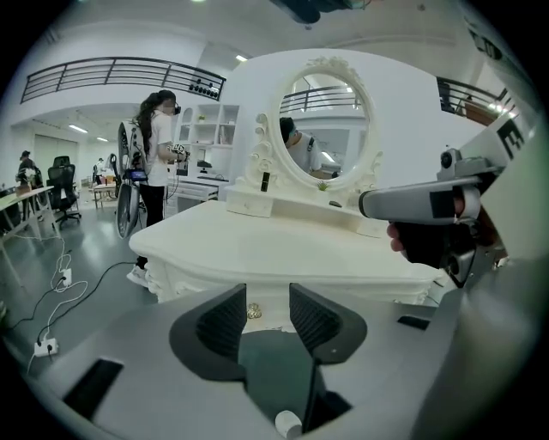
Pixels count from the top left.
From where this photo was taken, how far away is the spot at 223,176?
The spot at 223,176 lies at roughly 2.057 metres from the camera.

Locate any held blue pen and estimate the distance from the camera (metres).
No held blue pen in view, so I can't say.

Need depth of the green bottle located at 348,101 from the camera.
I can't spot any green bottle.

